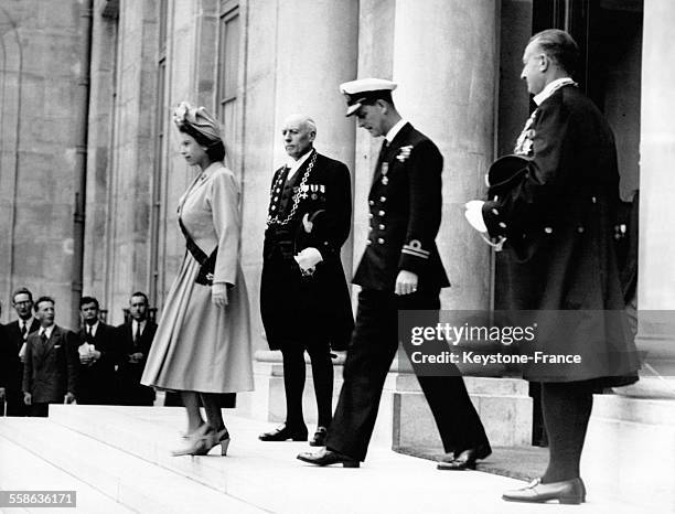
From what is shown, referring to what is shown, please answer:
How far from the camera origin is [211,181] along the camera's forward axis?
7.32 metres

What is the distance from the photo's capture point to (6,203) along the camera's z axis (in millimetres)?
24125

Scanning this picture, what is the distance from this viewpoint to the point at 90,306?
1573cm

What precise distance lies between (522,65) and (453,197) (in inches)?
52.4

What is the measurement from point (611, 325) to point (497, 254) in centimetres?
431

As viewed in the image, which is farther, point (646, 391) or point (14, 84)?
point (14, 84)

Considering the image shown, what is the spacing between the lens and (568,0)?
29.8ft

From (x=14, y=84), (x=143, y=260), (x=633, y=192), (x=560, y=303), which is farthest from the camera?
(x=14, y=84)

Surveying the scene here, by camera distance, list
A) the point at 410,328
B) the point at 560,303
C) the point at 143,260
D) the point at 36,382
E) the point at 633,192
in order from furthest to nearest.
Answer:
the point at 143,260
the point at 36,382
the point at 633,192
the point at 410,328
the point at 560,303

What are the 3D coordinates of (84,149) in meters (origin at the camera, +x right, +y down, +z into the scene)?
(-4.42, -1.88, 23.91)

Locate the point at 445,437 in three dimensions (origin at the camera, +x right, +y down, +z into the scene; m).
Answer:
(0.53, 0.89, 6.78)

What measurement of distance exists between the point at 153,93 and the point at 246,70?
22.1ft

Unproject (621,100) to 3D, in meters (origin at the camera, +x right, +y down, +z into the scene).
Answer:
(1.79, -0.98, 8.63)

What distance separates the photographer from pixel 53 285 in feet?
78.3

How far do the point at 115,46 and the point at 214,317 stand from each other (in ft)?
53.6

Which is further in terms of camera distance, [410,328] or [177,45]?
[177,45]

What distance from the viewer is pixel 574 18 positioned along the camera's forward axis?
29.5ft

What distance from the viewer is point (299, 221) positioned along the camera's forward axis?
832 cm

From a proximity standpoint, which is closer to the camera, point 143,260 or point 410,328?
point 410,328

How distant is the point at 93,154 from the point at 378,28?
13065 millimetres

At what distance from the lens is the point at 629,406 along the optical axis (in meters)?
5.71

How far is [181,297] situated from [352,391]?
4.04 feet

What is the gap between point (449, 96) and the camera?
29.3 feet
